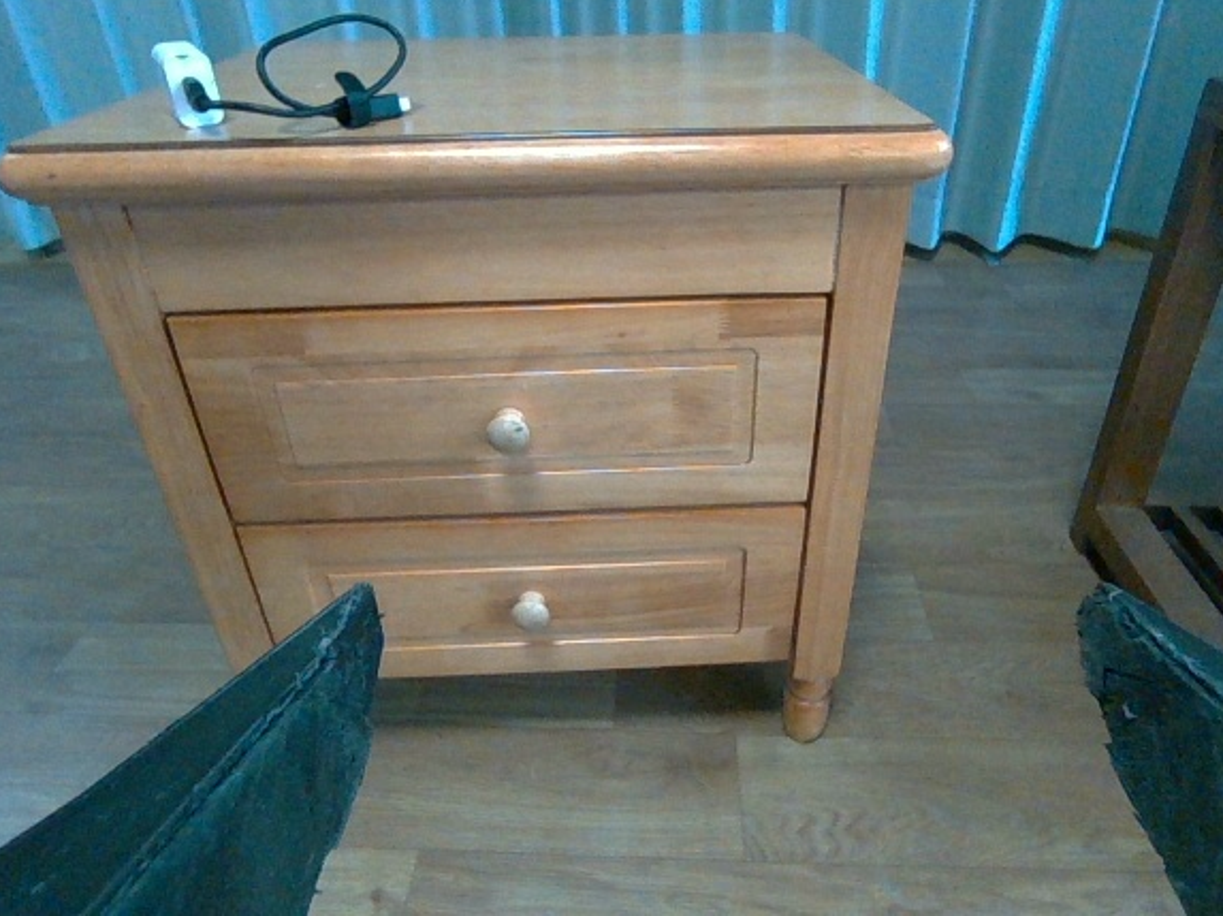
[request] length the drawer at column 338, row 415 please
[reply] Somewhere around 36.9 centimetres.
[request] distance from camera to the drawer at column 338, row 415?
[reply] Somewhere near 50.5 centimetres.
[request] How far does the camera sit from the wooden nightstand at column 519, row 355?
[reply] It's roughly 49.0 centimetres from the lens.
